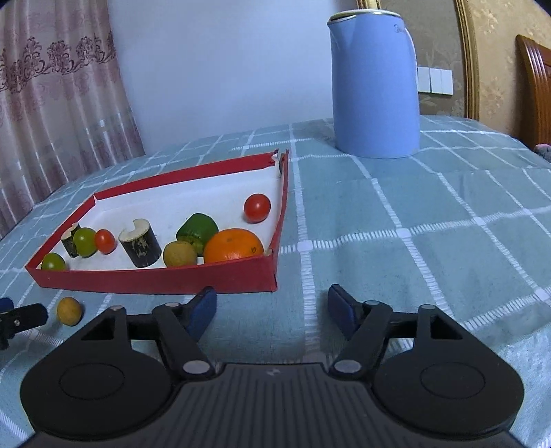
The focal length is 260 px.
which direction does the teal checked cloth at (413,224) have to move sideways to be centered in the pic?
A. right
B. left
B. left
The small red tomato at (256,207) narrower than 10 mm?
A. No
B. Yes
A. No
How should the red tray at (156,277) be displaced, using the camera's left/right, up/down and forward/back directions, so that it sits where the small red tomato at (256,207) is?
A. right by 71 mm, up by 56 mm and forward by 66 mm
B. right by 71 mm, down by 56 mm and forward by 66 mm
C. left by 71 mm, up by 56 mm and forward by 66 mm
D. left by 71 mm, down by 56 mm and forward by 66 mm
A. right by 71 mm, up by 56 mm and forward by 66 mm
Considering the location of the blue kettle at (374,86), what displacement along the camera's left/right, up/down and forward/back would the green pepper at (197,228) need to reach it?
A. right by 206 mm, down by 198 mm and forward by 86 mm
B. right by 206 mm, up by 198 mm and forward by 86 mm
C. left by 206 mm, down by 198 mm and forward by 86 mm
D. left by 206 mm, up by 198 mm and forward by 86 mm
B. right by 206 mm, up by 198 mm and forward by 86 mm
